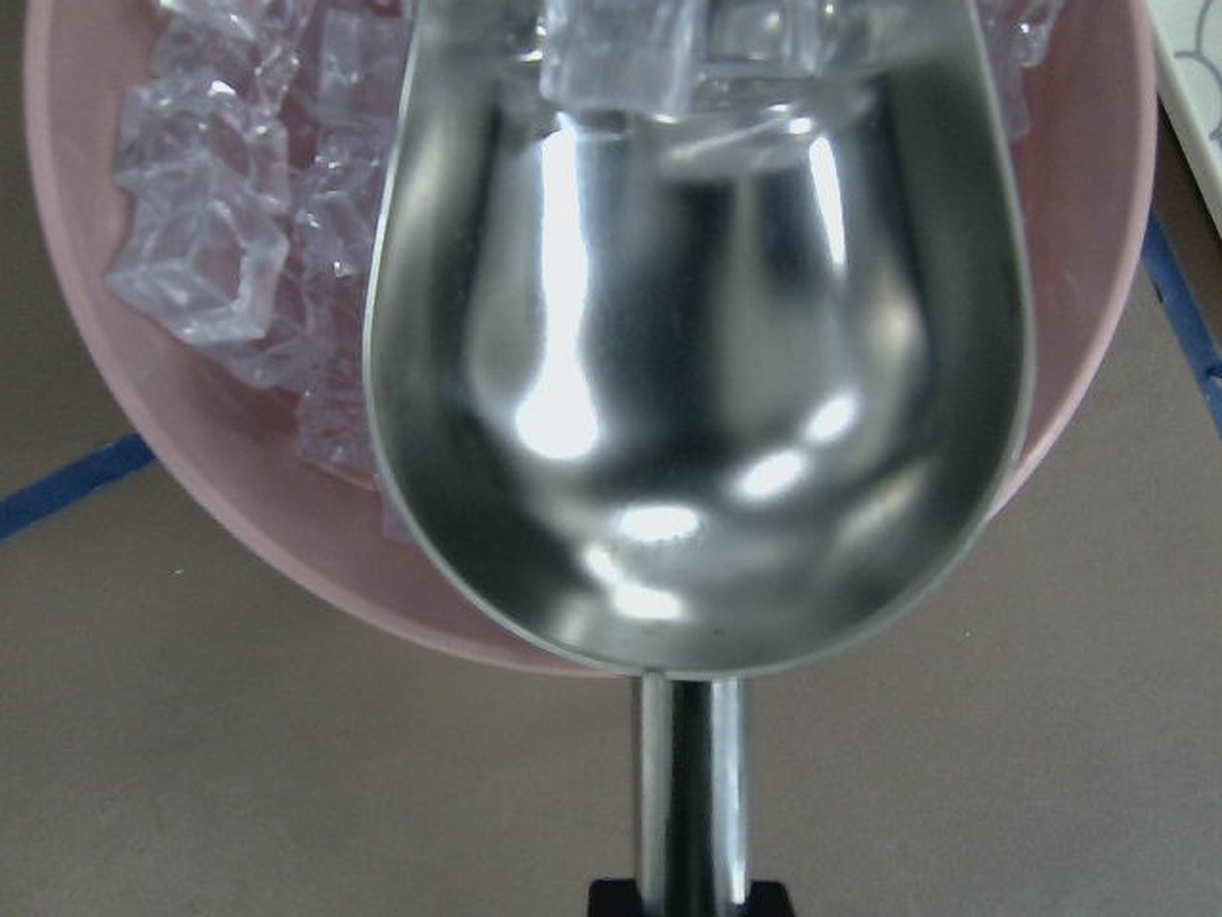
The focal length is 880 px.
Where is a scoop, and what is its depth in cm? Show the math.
Location: (697, 367)
Edges: (379, 458), (1012, 458)
Apparent size = 1012 - 379 = 633 px
Physical size: about 9.5 cm
Distance from the camera = focal length * physical size / apparent size = 880 * 9.5 / 633 = 13.2 cm
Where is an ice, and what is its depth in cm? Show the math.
Location: (197, 266)
Edges: (174, 334), (239, 187)
Apparent size = sqrt((239 - 174)^2 + (334 - 187)^2) = 161 px
Physical size: about 3.0 cm
Distance from the camera = focal length * physical size / apparent size = 880 * 3.0 / 161 = 16.4 cm
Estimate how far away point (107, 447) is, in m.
0.243
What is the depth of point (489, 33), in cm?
14.2
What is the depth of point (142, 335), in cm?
16.2
